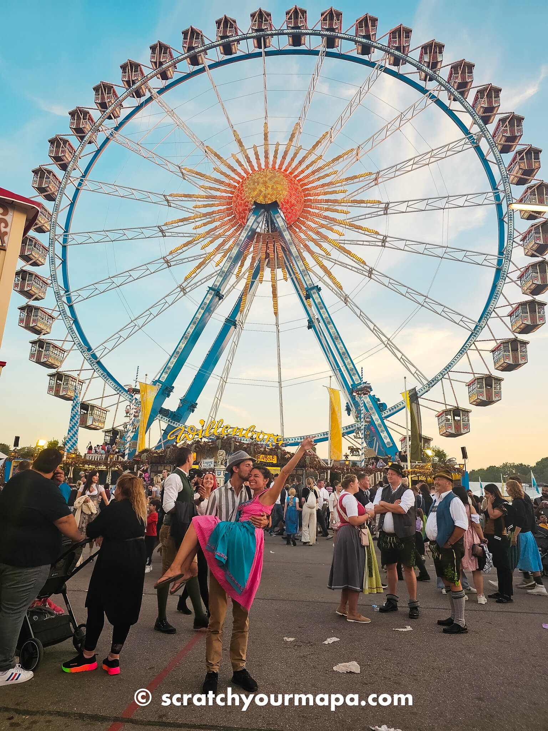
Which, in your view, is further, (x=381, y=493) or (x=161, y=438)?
(x=161, y=438)

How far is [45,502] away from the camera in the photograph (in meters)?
3.61

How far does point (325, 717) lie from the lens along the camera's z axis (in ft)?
10.1

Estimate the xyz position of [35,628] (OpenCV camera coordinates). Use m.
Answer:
(-2.01, 2.21, 3.90)

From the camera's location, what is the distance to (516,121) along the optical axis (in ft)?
77.9

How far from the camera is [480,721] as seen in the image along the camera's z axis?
120 inches

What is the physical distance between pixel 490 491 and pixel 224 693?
5.55 m

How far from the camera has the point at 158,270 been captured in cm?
2648

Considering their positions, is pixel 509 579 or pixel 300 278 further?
pixel 300 278

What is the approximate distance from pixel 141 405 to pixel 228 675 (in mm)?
24625

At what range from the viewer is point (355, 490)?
5953 mm

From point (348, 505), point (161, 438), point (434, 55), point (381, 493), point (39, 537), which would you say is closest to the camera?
point (39, 537)

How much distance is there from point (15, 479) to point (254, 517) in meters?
1.92

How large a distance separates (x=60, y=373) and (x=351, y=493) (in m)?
28.7

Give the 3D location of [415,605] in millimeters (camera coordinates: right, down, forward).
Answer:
(1736, 2940, 5680)

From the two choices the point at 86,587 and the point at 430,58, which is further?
the point at 430,58

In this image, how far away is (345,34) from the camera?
24.8 m

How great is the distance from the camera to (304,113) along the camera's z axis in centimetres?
2422

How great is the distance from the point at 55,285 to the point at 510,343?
26.2 m

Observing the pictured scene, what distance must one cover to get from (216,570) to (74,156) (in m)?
27.2

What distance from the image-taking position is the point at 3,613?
345 centimetres

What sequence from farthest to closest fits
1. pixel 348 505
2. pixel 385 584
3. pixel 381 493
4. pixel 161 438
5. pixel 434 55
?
pixel 161 438, pixel 434 55, pixel 385 584, pixel 381 493, pixel 348 505

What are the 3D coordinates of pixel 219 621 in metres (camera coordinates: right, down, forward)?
(-0.41, 1.95, 3.53)
